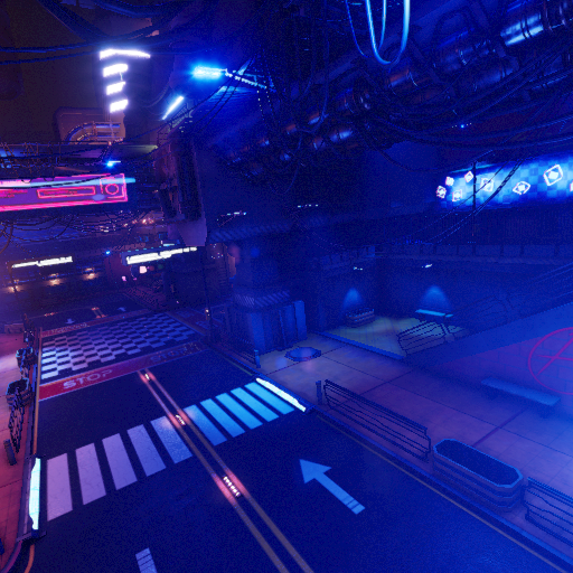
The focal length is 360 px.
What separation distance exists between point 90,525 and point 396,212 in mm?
26389

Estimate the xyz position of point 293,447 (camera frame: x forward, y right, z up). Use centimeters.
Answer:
(1331, 24, -607)

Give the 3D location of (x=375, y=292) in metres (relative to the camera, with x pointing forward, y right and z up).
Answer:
(27.77, 6.70, -0.52)

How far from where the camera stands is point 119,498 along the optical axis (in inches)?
448

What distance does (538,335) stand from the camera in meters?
13.7

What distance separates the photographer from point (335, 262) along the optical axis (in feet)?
82.7

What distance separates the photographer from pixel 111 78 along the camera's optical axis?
55370mm

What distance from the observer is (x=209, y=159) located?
62.2 ft

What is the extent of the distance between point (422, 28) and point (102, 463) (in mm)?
17125

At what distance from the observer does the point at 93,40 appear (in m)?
6.77

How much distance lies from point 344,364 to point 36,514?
1462cm

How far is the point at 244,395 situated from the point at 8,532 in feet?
32.9

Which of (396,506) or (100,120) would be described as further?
(100,120)

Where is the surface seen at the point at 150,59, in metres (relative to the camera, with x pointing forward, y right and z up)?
(38.42, -14.64, 24.14)

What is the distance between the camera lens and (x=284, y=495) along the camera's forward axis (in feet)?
36.1

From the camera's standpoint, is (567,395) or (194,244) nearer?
(567,395)

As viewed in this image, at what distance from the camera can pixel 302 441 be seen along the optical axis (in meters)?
13.6

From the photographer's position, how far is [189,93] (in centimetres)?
2482

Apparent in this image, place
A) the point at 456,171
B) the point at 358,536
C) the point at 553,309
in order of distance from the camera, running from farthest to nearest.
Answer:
the point at 456,171 > the point at 553,309 > the point at 358,536

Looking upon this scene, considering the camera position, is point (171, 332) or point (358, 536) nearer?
point (358, 536)

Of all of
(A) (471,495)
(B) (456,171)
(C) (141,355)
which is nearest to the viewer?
(A) (471,495)

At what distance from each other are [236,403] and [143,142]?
31.2 m

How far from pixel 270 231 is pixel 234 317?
6328mm
